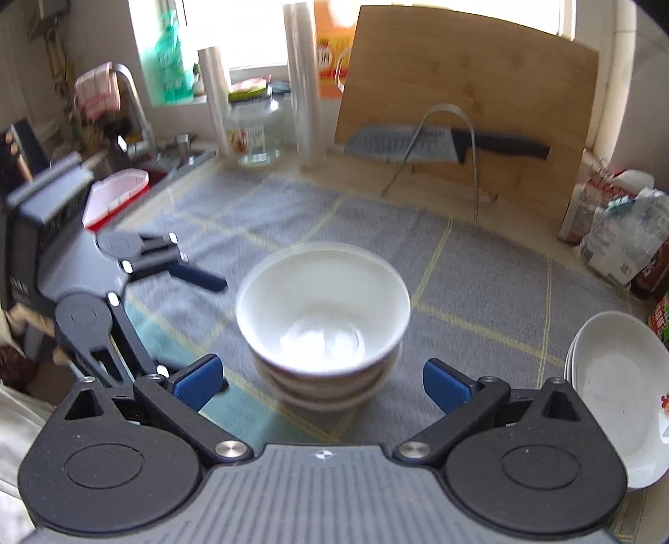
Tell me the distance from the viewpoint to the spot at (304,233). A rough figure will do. 39 cm.
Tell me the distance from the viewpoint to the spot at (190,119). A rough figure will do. 68 cm.
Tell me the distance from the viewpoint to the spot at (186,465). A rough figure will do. 5 cm.
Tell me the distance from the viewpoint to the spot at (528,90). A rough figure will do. 26 cm.
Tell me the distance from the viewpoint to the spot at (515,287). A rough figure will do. 30 cm.
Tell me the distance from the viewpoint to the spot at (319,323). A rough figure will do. 24 cm.
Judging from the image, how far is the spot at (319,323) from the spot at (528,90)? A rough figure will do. 37 cm.
